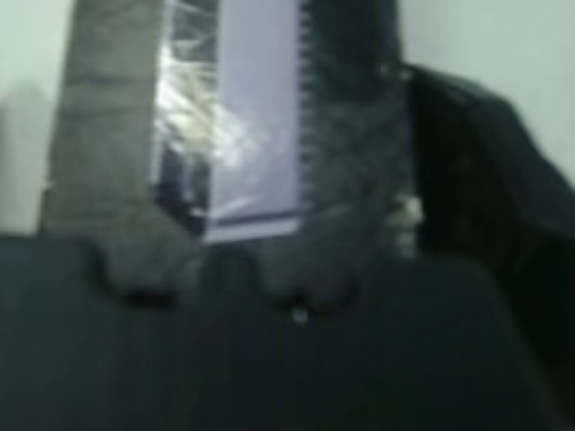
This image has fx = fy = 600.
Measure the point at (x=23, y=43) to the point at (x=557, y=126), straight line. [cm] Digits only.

12.0

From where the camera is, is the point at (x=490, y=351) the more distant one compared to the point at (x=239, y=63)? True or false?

false

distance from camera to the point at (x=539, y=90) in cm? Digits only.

13.6

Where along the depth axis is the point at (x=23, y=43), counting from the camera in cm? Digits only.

13.2

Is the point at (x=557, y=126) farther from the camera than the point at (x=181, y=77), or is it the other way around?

point at (x=557, y=126)

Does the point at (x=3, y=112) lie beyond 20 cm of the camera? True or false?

false

